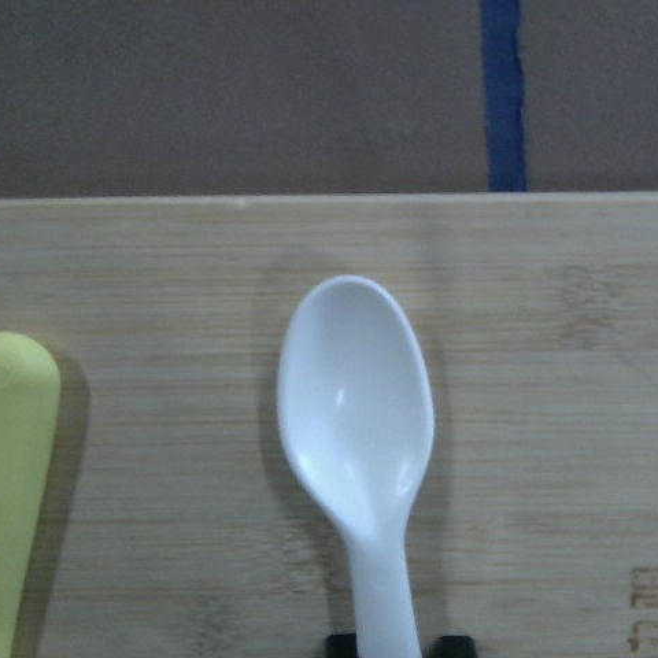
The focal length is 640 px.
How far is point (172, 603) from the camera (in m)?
0.15
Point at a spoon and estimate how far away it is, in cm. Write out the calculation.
Position in the image: (357, 410)
Edge pixels: (355, 276), (355, 620)
Size in the image = 620 - 276 = 344 px
Physical size: about 7.3 cm
Distance = focal length * physical size / size in the image = 640 * 7.3 / 344 = 13.6 cm
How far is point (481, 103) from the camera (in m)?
0.15
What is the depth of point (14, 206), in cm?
14.0
